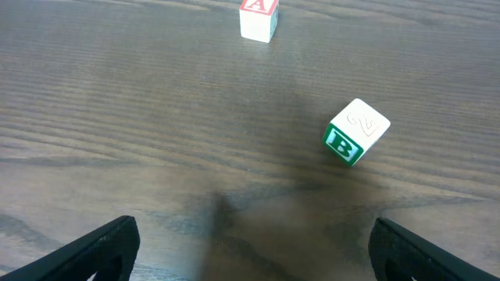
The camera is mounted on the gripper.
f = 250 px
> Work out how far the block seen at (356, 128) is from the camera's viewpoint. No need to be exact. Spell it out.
seventeen centimetres
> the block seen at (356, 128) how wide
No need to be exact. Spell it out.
four centimetres
